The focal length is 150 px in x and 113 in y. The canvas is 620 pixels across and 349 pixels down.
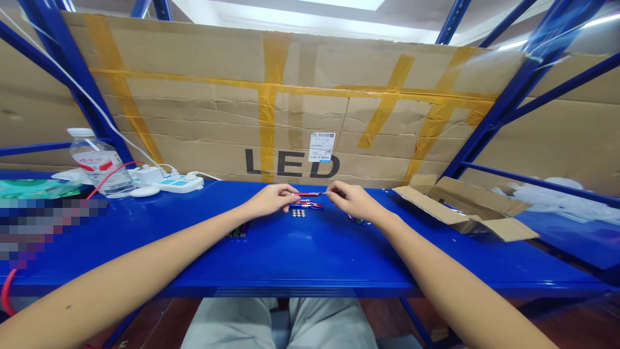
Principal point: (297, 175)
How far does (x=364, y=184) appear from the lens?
1.953 feet

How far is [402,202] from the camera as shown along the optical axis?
0.52m

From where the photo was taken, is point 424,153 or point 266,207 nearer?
point 266,207

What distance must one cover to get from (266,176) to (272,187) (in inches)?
9.90

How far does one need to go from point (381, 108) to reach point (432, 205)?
0.38 meters

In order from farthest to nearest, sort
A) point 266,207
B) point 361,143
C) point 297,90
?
point 361,143 → point 297,90 → point 266,207

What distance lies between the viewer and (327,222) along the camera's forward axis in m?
0.38

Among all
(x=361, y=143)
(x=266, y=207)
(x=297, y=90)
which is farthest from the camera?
(x=361, y=143)

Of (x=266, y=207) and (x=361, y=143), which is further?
(x=361, y=143)

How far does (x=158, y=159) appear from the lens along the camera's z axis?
0.52 meters

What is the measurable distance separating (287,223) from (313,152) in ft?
1.00

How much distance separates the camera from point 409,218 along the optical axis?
428 mm

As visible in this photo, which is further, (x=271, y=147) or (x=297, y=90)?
(x=271, y=147)

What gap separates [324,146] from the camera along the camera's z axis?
503mm

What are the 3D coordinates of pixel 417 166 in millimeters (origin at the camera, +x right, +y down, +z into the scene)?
(442, -43, 562)

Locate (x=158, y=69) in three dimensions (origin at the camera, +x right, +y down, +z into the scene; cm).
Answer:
(-34.5, -34.8, 37.9)

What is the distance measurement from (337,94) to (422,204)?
46.4 centimetres

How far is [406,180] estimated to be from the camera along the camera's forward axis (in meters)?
0.59

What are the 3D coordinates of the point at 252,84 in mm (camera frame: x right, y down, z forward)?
(-120, -317, 405)

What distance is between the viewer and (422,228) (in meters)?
0.39

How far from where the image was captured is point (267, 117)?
0.45 metres

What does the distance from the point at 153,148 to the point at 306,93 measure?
0.54 metres

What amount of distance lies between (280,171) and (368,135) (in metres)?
0.33
